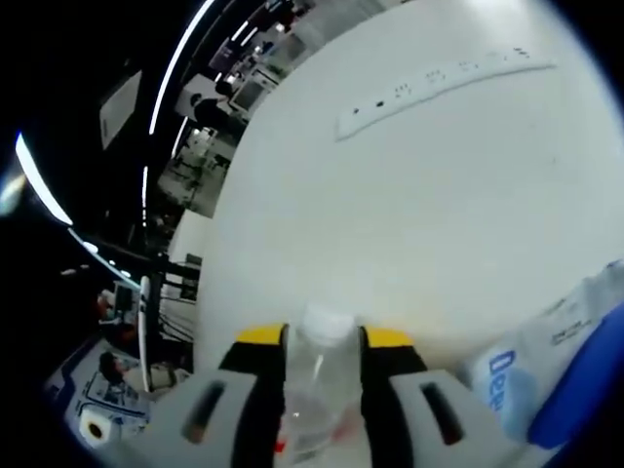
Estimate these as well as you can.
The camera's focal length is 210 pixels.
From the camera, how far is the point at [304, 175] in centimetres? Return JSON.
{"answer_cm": 23.6}
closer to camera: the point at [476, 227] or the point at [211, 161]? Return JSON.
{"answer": "point at [476, 227]"}
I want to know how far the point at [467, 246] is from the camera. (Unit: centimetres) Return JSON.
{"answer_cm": 9.4}
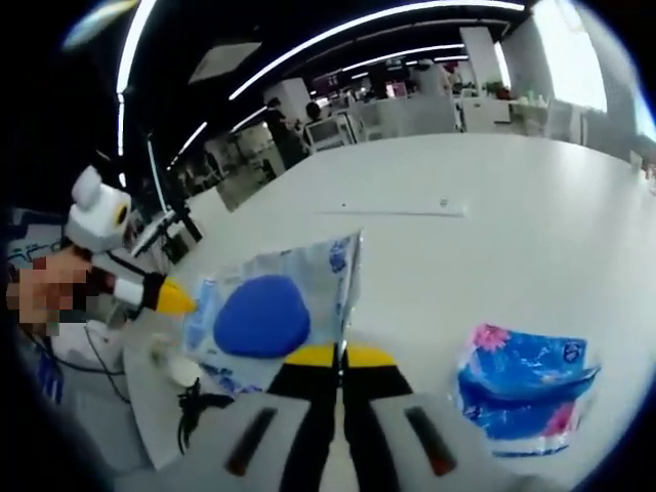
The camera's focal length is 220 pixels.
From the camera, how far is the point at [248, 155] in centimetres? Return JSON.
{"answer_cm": 479.6}
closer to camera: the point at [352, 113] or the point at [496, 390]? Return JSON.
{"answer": "point at [496, 390]"}
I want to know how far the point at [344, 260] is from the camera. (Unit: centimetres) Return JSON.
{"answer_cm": 14.0}
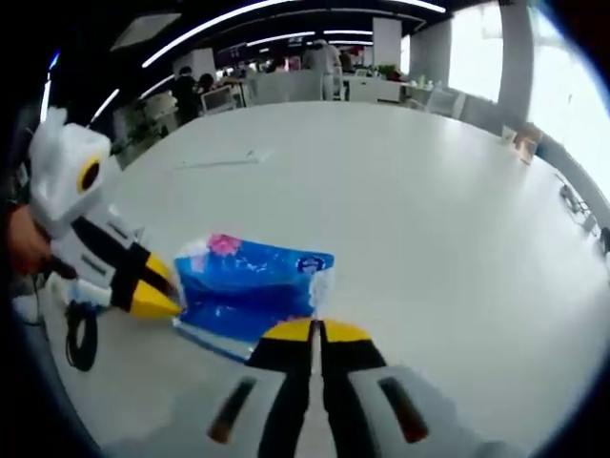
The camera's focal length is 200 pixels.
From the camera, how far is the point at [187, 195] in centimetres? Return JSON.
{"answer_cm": 28.7}
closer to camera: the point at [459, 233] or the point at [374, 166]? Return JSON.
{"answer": "point at [459, 233]"}
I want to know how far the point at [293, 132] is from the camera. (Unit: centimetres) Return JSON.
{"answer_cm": 43.7}
